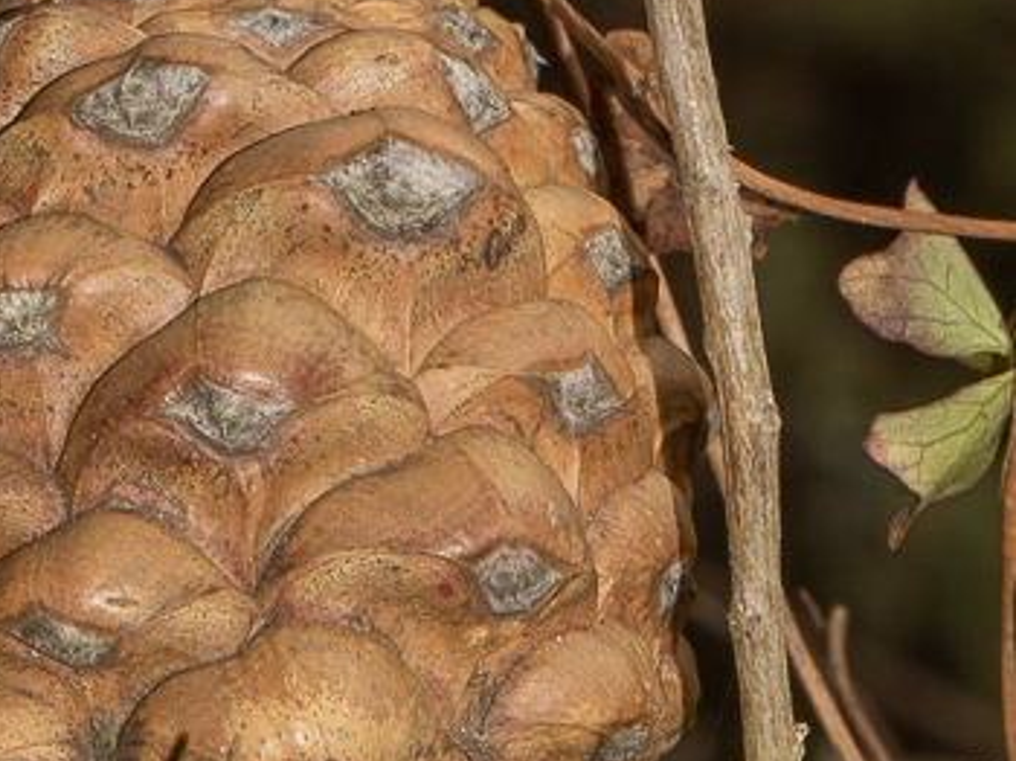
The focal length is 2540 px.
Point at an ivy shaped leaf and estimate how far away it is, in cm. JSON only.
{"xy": [927, 297], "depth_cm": 21.3}
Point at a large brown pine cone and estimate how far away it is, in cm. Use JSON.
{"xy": [242, 451], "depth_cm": 17.8}
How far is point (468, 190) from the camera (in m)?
0.185
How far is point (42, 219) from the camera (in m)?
0.185
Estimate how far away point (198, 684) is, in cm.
17.5
